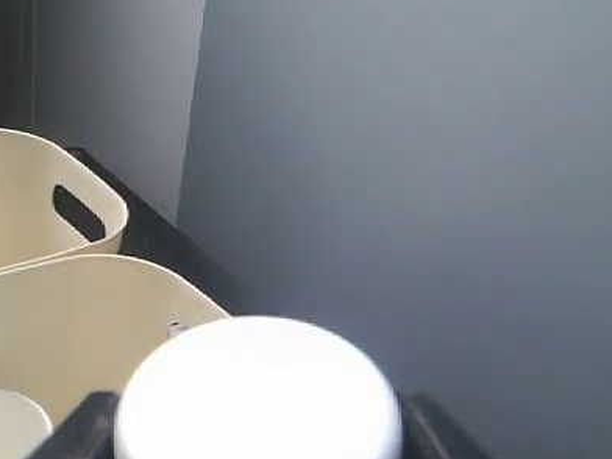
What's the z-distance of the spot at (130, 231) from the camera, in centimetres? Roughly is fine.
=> 112 centimetres
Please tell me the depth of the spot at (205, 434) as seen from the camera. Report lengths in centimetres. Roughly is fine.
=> 10 centimetres
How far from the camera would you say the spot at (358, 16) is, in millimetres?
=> 827 millimetres
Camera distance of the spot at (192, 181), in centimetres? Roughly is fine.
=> 114 centimetres
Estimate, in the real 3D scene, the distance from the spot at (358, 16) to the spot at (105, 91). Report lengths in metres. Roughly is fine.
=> 0.65 metres
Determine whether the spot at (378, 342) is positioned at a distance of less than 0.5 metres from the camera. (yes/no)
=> No
